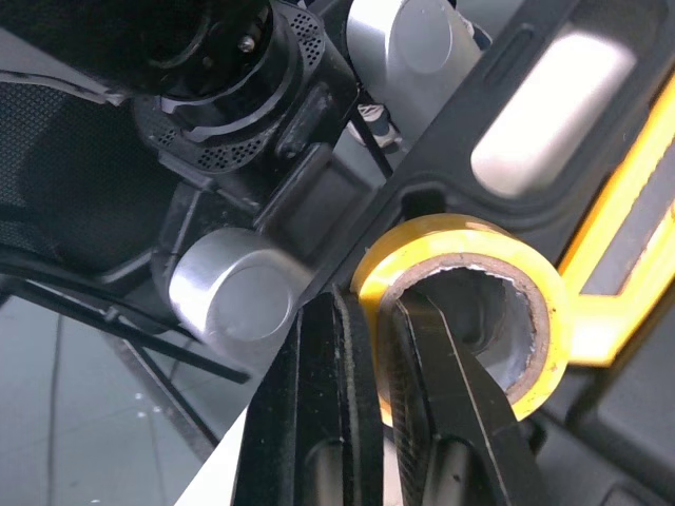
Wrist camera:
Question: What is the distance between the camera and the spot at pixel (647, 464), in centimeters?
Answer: About 9.9 centimetres.

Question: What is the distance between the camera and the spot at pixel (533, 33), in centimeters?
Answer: About 12.3 centimetres.

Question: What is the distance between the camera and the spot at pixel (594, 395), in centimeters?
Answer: About 10.5 centimetres.

